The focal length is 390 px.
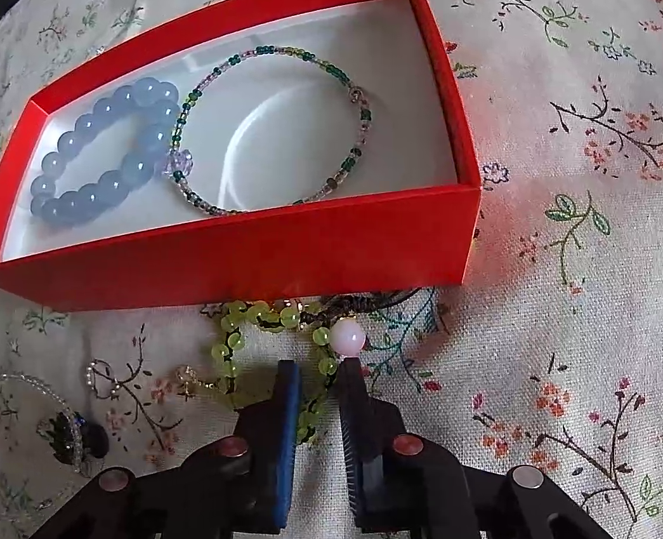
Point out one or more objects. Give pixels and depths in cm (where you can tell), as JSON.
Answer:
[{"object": "red box", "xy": [254, 263], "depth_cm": 9.7}, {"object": "clear crystal bracelet", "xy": [0, 441]}, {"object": "yellow-green bead bracelet", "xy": [249, 333]}, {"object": "blue bead bracelet", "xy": [103, 156]}, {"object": "small gold charm", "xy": [191, 378], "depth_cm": 12.8}, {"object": "thin green seed-bead bracelet", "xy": [273, 130]}]

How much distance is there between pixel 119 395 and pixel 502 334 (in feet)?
0.464

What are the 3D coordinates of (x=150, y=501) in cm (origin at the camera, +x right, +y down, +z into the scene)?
(-3.6, 4.6, 6.2)

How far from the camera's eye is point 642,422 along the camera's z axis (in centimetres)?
8.5

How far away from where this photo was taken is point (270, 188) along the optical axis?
0.106m

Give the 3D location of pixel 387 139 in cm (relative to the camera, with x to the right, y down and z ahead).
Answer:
(1.5, -3.4, 9.9)

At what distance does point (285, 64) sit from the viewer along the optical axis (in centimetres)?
11.6

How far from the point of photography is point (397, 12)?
10.6 cm

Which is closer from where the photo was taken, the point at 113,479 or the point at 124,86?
the point at 113,479

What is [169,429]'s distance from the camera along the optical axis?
12.6cm

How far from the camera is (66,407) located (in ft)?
0.454

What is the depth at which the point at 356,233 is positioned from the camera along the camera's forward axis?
8.3 centimetres

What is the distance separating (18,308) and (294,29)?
0.190 meters

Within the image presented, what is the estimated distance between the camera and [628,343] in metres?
0.093

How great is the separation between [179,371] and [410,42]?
0.133m

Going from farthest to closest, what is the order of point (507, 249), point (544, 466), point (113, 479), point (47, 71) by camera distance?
point (47, 71) → point (507, 249) → point (544, 466) → point (113, 479)

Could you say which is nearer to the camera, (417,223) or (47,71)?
(417,223)

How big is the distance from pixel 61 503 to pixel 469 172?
8.02 inches
